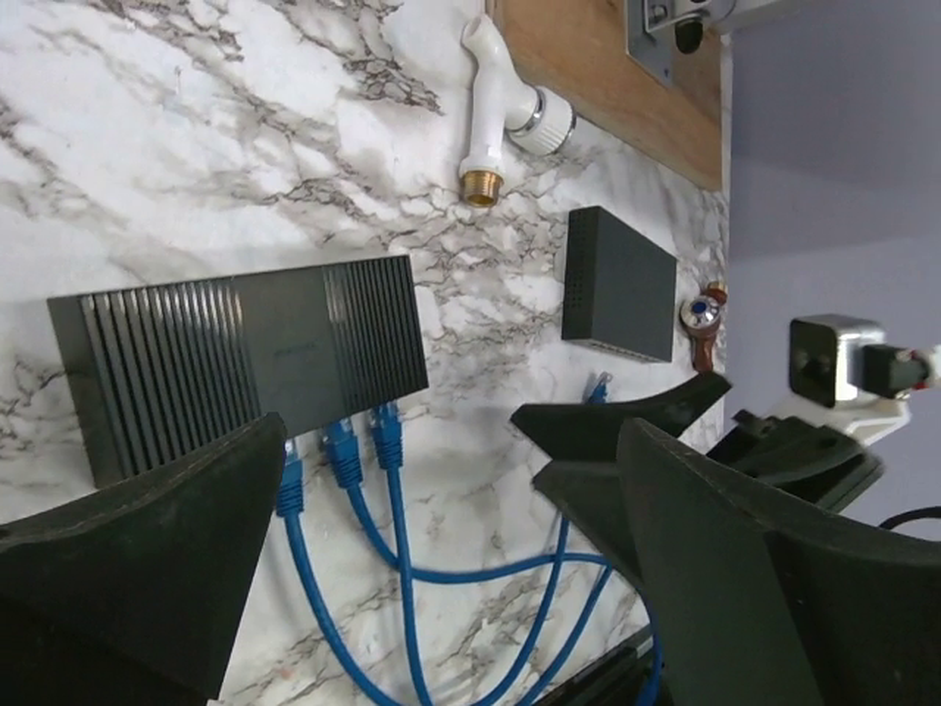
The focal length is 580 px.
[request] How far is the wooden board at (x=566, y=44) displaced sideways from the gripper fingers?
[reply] The side offset from the fingertips to the wooden board works out to 72 mm right.
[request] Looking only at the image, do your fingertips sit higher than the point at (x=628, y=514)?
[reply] Yes.
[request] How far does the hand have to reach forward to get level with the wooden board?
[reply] Only counting the approach direction, the wooden board is forward of the fingertip plane by 352 mm.
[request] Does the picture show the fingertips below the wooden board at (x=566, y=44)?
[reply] Yes.
